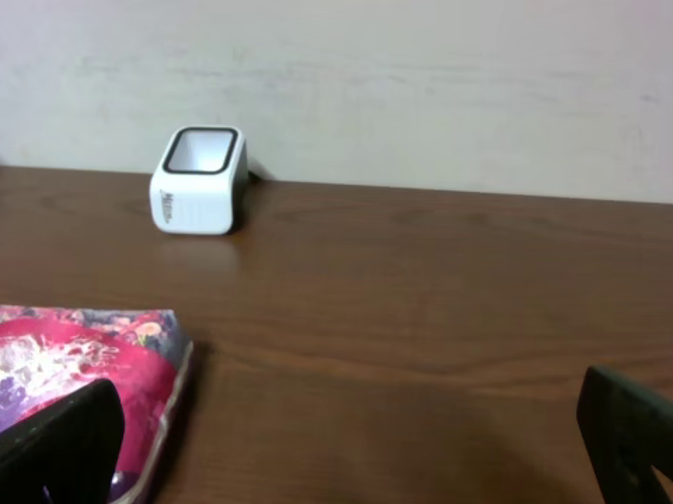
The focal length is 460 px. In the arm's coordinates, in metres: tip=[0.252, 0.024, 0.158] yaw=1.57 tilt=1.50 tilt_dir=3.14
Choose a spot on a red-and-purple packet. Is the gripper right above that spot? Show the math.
Red-and-purple packet: at (41, 350)
Where the gripper would land: below the picture
Error right in the picture: about -0.170 m
Error up in the picture: about 0.129 m
Picture right, in the arm's axes = (cos(yaw), sin(yaw)) = (cos(1.57), sin(1.57)) = (0.001, 1.000)
Picture up, in the arm's axes = (-sin(yaw), cos(yaw)) = (-1.000, 0.001)
Move = error right * picture right + error up * picture up = -0.170 * (0.001, 1.000) + 0.129 * (-1.000, 0.001) = (-0.129, -0.170) m
Goal = tip + move = (0.252, 0.024) + (-0.129, -0.170) = (0.123, -0.146) m
Distance to move = sqrt((-0.129)^2 + (-0.170)^2) = 0.213 m
Lined up (within 0.02 m)? 0.213 >= 0.02, so no
